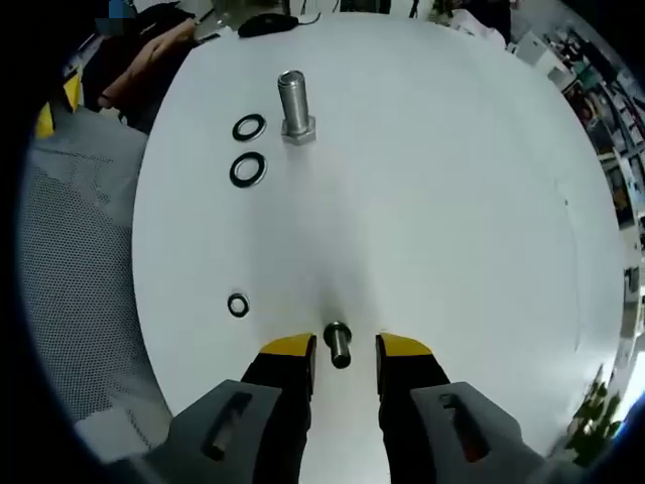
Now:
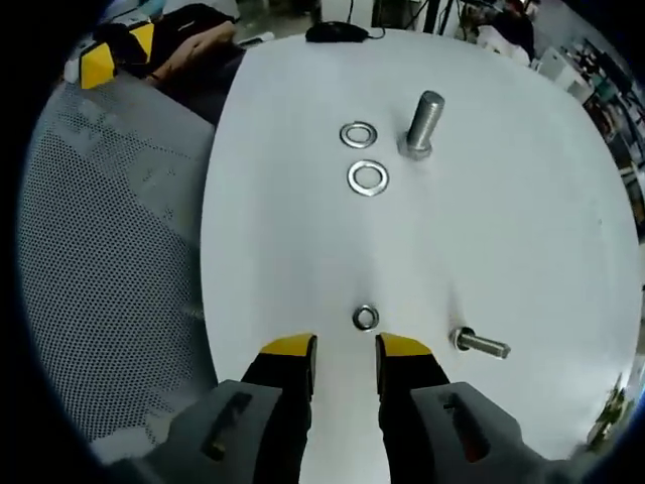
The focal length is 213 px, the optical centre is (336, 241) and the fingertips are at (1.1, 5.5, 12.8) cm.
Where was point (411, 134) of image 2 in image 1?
[289, 118]
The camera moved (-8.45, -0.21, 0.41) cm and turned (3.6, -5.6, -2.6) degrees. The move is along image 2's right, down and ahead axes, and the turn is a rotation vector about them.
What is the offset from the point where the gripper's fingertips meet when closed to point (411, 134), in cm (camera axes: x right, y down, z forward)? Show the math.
Match in image 1: (289, 118)
Lens distortion: too large to triangulate
Depth by eye ≈ 15.9 cm
Right of the camera ≈ 6.4 cm
Down from the camera ≈ -9.2 cm
Offset = (right, down, depth) − fingertips = (6.4, -9.2, 15.9) − (1.1, 5.5, 12.8) = (5.3, -14.7, 3.1) cm
Would the fingertips close on that exact spot? no
